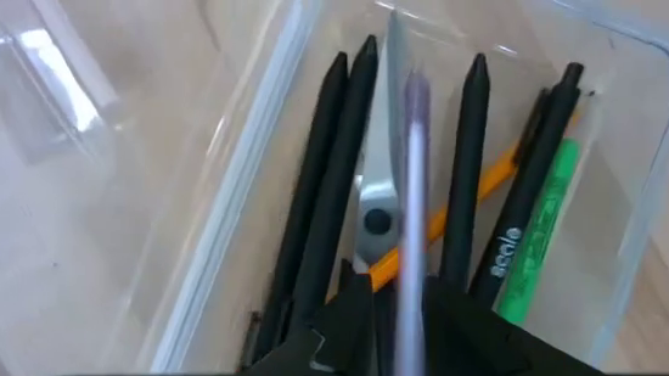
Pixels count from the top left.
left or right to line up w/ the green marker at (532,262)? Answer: Right, as far as I can tell.
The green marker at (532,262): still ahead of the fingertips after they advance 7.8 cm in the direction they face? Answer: no
